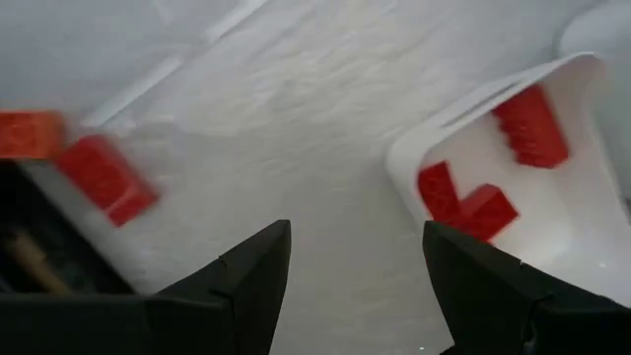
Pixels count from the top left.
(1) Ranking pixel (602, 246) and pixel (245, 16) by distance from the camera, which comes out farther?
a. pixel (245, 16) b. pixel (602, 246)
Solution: b
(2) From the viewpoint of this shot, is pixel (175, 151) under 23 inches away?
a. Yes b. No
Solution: a
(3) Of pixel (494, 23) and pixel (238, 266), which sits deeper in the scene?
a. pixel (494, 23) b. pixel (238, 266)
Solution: a
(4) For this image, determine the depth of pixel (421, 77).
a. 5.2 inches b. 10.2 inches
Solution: b
